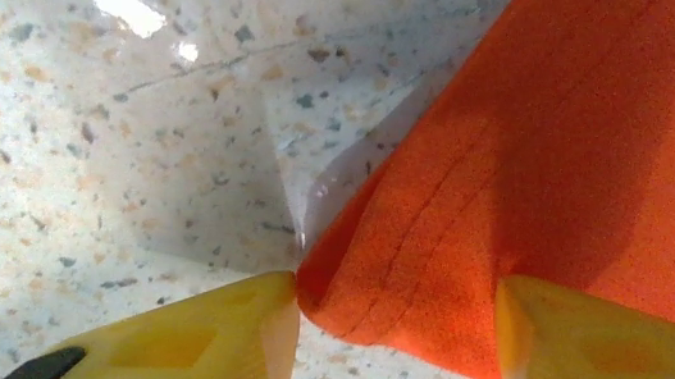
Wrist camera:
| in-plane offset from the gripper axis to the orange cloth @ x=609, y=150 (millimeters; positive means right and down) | 36, -29 |
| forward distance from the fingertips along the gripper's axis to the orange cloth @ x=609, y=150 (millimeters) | 6 |
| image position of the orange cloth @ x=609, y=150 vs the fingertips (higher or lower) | higher |
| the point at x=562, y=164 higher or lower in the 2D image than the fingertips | higher |
